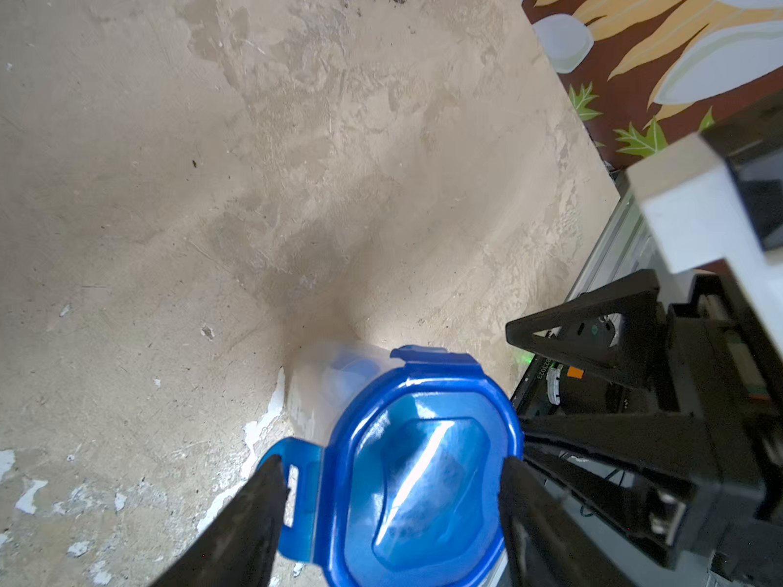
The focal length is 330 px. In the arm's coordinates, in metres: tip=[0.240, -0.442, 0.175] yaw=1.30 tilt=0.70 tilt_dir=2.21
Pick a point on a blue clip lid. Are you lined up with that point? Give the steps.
Blue clip lid: pixel (413, 473)
Spot straight below the gripper: (371, 456)
Gap right in the picture ≈ 0.017 m
Gap up in the picture ≈ -0.008 m
Picture right, in the arm's axes = (cos(yaw), sin(yaw)) = (cos(1.30), sin(1.30)) = (0.267, 0.964)
Picture up, in the arm's axes = (-sin(yaw), cos(yaw)) = (-0.964, 0.267)
Move = gap right * picture right + gap up * picture up = 0.017 * (0.267, 0.964) + (-0.008) * (-0.964, 0.267) = (0.012, 0.014) m
Goal = tip + move = (0.240, -0.442) + (0.012, 0.014) = (0.252, -0.428) m
Length of the move = sqrt(0.012^2 + 0.014^2) = 0.018 m
Lined up (within 0.02 m)? 0.018 < 0.02, so yes
